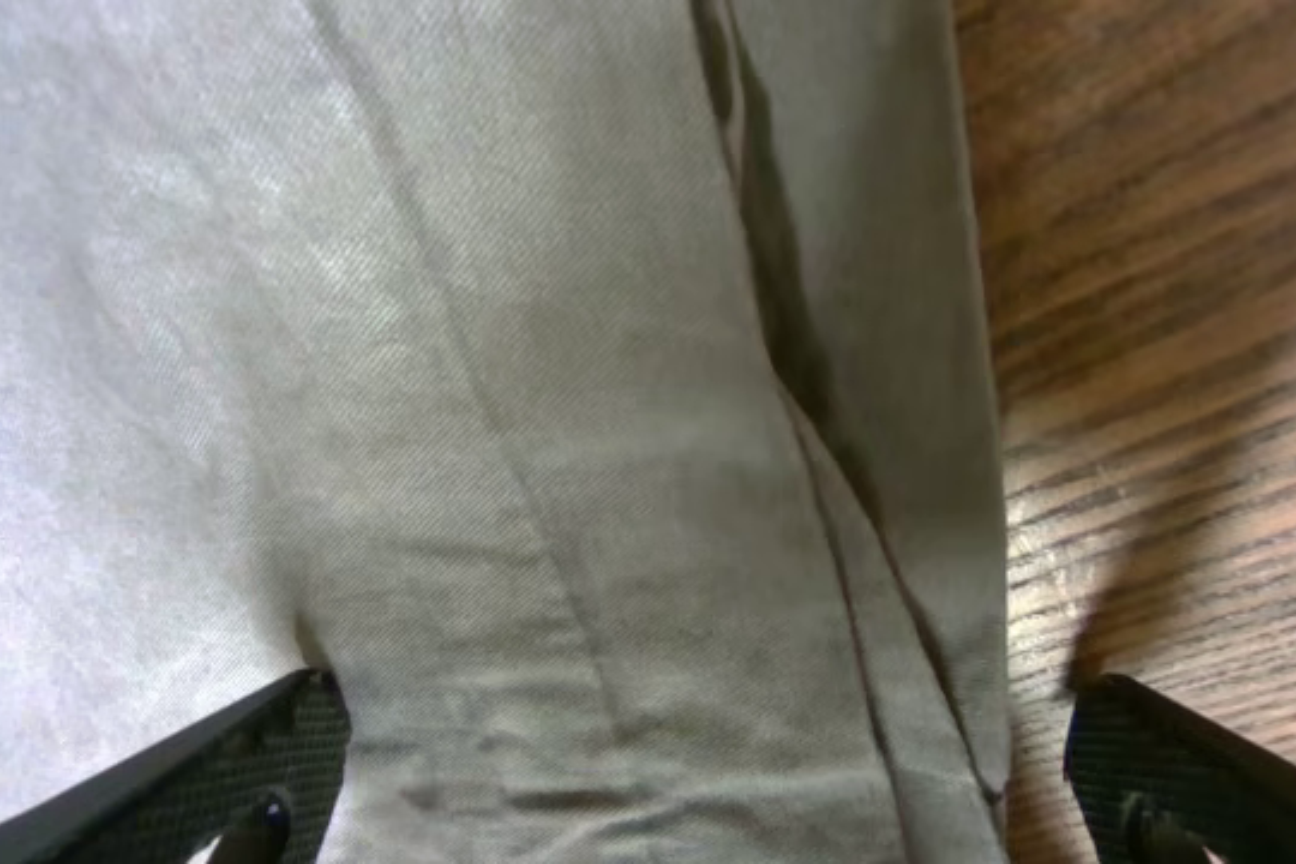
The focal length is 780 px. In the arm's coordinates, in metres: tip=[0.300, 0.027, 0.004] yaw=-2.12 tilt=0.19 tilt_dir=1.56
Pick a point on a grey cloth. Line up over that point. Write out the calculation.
Grey cloth: at (469, 380)
Going straight down, the gripper lands at: (704, 714)
Gap right in the picture ≈ -0.026 m
Gap up in the picture ≈ 0.041 m
Picture right, in the arm's axes = (cos(yaw), sin(yaw)) = (cos(-2.12), sin(-2.12)) = (-0.522, -0.853)
Picture up, in the arm's axes = (-sin(yaw), cos(yaw)) = (0.853, -0.522)
Move = gap right × picture right + gap up × picture up = -0.026 × (-0.522, -0.853) + 0.041 × (0.853, -0.522) = (0.049, 0.001) m
Goal = tip + move = (0.300, 0.027) + (0.049, 0.001) = (0.349, 0.028) m
Length of the move = √(0.049² + 0.001²) = 0.049 m
Lined up before moving (within 0.02 m)? 0.049 ≥ 0.02, so no
